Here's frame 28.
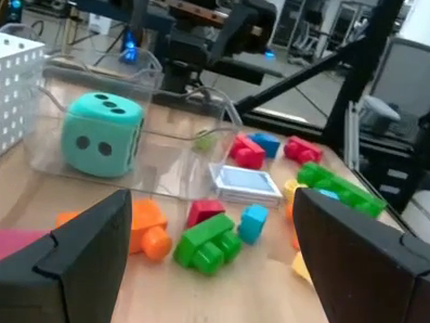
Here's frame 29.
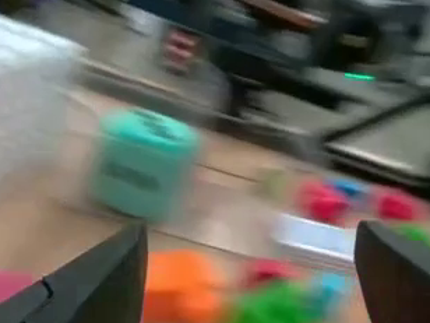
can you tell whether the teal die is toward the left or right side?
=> left
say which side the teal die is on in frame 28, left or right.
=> left
